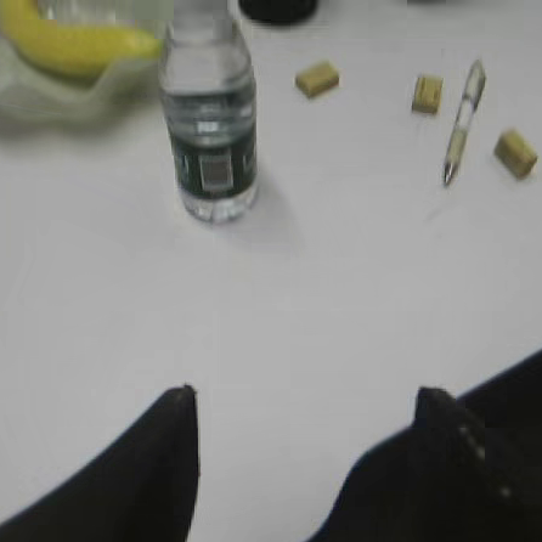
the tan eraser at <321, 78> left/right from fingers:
right 20 millimeters
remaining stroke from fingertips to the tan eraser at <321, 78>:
428 millimeters
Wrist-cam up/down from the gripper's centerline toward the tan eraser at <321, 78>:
up
